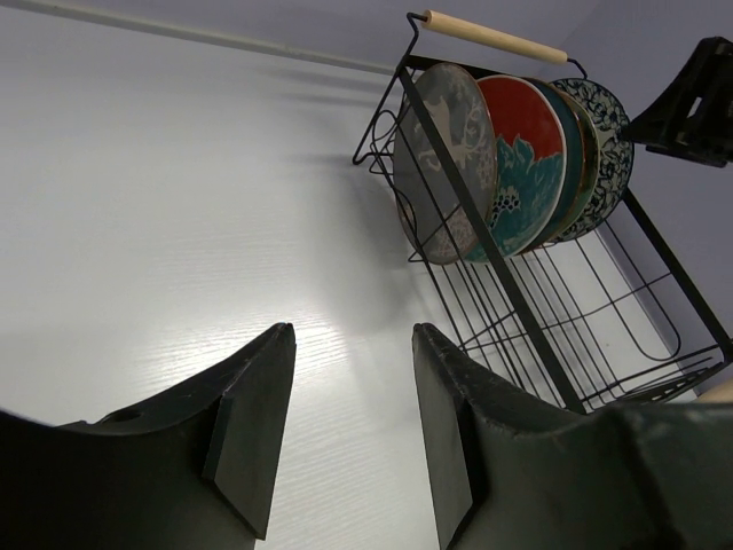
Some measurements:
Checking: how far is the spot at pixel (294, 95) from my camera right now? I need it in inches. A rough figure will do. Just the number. 24
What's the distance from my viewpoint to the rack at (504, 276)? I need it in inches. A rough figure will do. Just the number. 15
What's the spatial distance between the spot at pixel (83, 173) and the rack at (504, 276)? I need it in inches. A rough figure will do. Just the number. 15
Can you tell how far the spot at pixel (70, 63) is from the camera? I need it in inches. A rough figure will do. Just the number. 18
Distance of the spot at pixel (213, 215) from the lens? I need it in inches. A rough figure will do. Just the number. 18
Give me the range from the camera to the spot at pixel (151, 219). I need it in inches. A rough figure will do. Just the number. 16
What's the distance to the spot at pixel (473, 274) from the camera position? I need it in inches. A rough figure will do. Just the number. 23
